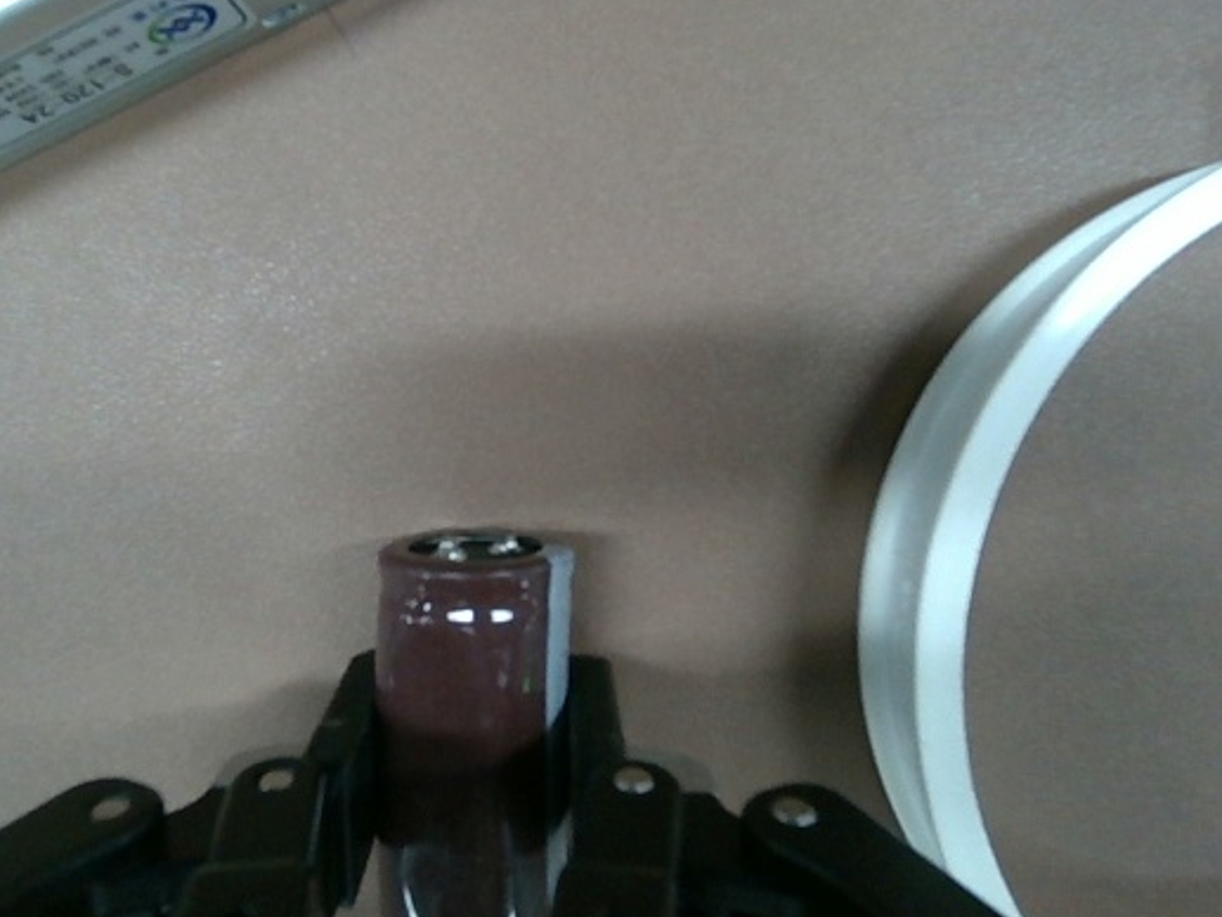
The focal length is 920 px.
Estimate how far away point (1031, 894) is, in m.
0.16
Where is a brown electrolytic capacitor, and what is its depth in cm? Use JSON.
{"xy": [471, 651], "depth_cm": 13.1}
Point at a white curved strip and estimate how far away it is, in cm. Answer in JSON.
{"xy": [982, 402], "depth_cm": 13.3}
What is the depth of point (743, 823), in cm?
11.2
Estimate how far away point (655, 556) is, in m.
0.16
